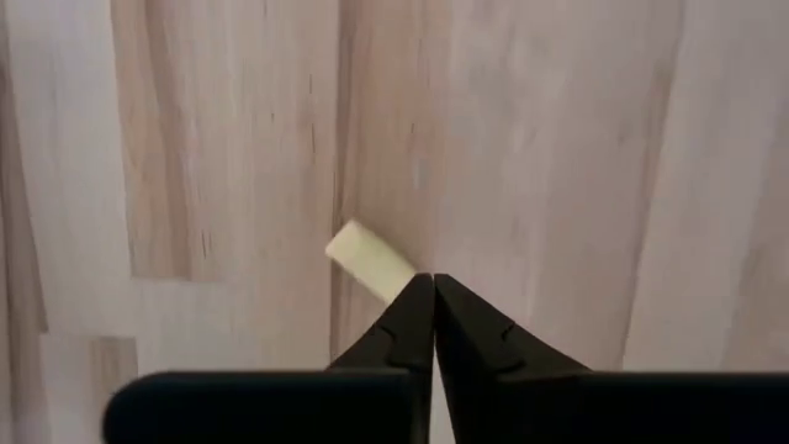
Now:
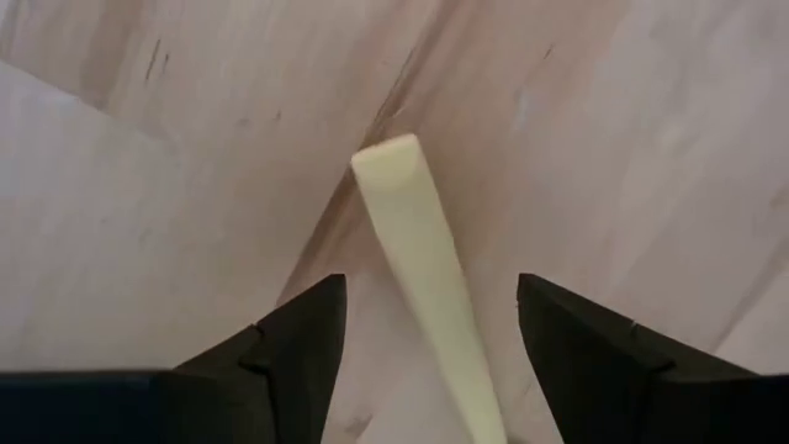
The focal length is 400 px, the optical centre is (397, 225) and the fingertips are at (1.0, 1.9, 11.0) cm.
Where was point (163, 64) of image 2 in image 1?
[209, 242]
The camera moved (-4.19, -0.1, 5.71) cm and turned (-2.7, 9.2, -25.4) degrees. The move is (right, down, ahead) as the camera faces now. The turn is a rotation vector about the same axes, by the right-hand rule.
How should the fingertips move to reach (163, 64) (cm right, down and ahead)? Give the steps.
Match in image 1: (209, 242)
Lens distortion: small
Without the rotation = (209, 242) rotated by (2.7, -9.2, 25.4) degrees = (141, 119)
Shift in y = 119 - 64 = 55 px
Pixels from centre = 119 - 225 = -106 px
Depth = (focal length · move down - pixels from centre · move ahead) / shift = (400 · (-0.1) - (-106) · 5.71) / 55 = (-40 - (-605.26)) / 55 = 565.26 / 55 = 10.3 cm
Right of the camera = (x - centre x) · depth / focal length = (163 - 397) · 10.3 / 400 = -6.0 cm
Down from the camera = (y - centre y) · depth / focal length = (64 - 225) · 10.3 / 400 = -4.1 cm
From the fingertips = (right, down, depth) - fingertips = (-6.0, -4.1, 10.3) - (1.0, 1.9, 11.0) = (-7.0, -6.0, -0.7) cm
Is that point where the fingertips would close? no
